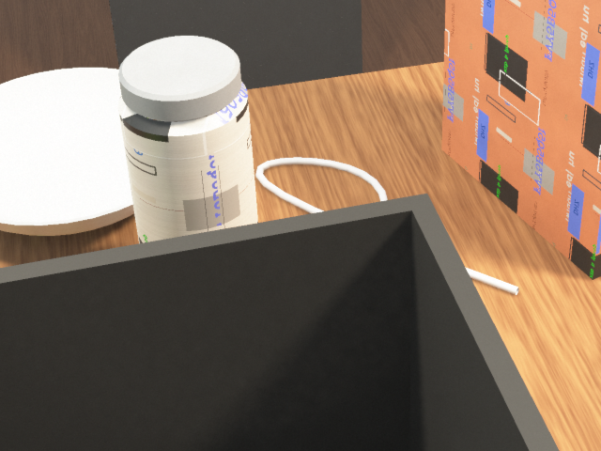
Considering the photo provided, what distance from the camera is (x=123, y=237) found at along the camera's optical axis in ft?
2.562

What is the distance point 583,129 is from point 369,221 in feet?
0.729

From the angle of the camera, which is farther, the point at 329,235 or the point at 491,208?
the point at 491,208

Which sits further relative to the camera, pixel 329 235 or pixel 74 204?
pixel 74 204

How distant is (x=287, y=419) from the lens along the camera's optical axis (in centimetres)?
56.6

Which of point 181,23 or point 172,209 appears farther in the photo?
point 181,23

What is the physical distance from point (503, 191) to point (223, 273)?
31.6 centimetres

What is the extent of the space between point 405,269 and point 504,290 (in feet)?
0.692

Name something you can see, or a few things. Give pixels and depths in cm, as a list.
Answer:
- jar (186, 138): 62.6 cm

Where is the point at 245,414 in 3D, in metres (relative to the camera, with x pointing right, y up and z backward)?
(-0.023, -0.081, -0.559)

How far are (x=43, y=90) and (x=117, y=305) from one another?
1.276ft

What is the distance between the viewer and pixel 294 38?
1.959 metres

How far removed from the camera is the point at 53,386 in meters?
0.525

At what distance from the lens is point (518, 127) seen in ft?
2.444

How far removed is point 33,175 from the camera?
2.716 feet

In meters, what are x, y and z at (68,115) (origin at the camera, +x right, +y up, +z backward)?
(-0.153, 0.073, -0.864)

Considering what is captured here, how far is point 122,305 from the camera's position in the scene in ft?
1.665

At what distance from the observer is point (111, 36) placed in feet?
7.438
